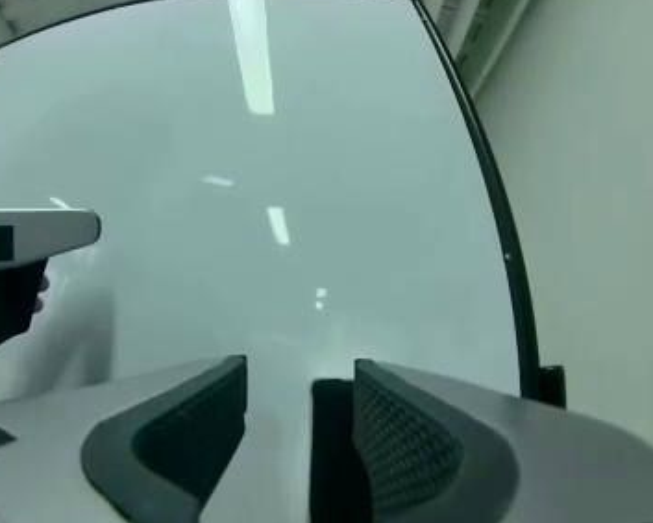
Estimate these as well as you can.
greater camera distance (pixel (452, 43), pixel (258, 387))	Pixel (452, 43).
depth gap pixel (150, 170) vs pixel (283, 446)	5 cm.
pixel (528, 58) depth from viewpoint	100 cm.
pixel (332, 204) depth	23 cm.
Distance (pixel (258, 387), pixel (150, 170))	21 cm.
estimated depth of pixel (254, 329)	19 cm.
